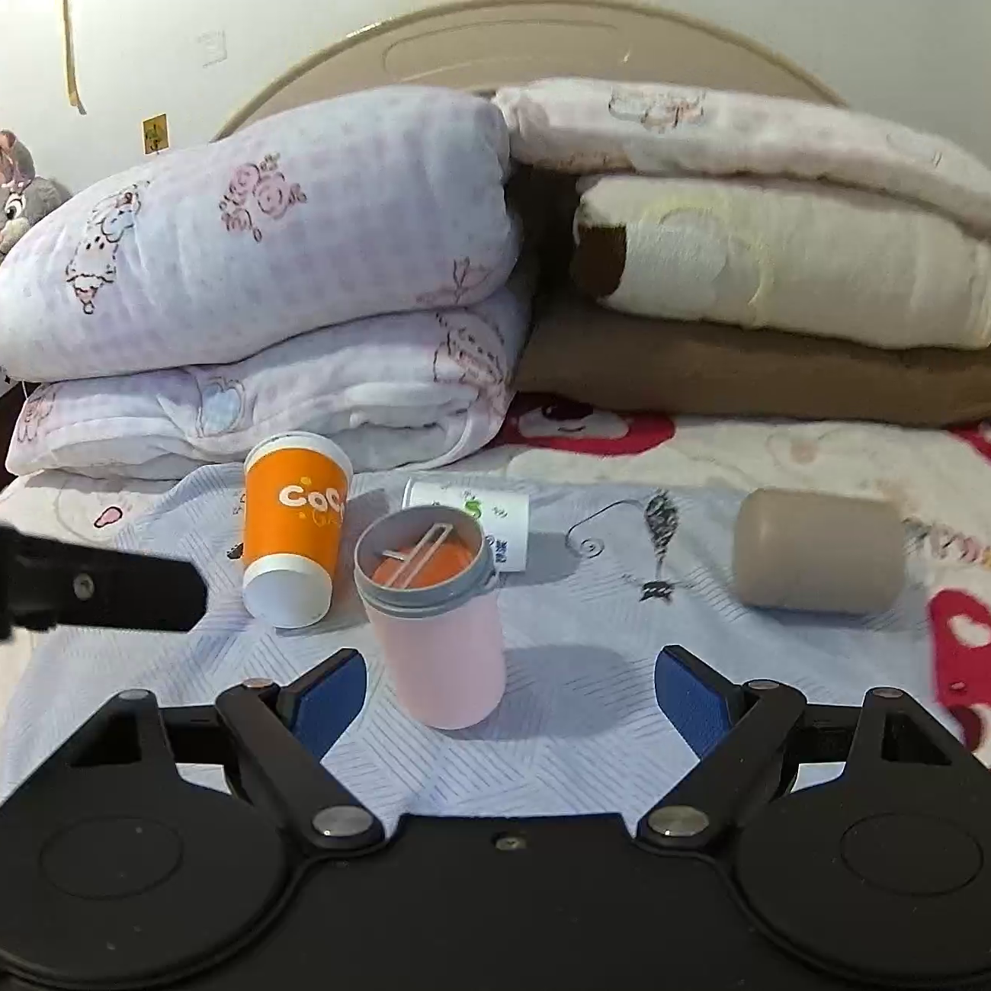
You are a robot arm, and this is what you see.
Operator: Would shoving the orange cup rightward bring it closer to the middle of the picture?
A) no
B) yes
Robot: B) yes
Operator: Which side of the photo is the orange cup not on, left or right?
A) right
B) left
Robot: A) right
